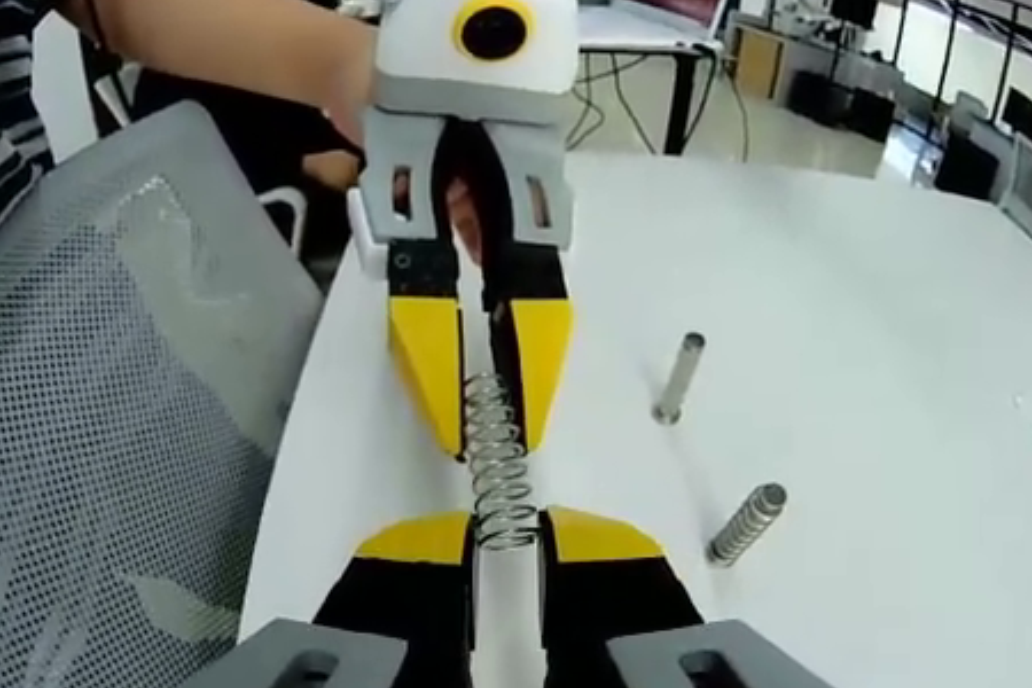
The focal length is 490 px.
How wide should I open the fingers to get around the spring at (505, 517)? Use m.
0.016 meters
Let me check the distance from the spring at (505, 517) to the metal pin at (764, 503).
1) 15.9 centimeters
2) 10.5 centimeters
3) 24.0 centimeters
2
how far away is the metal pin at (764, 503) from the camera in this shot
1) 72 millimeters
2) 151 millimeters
2
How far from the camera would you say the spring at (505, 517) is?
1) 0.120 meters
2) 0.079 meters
1
